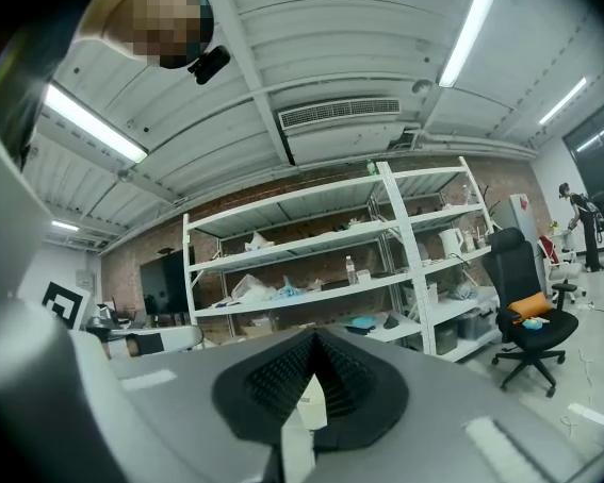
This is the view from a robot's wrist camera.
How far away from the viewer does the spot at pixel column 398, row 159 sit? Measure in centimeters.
185.1 centimeters.
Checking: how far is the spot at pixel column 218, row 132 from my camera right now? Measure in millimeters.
1548 millimeters.
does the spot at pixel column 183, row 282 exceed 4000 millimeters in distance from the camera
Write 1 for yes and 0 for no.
0
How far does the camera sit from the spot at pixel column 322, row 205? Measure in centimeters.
164.7 centimeters.
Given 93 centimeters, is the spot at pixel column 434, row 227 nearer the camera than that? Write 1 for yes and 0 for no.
0
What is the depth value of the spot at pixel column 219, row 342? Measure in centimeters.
179.8 centimeters.
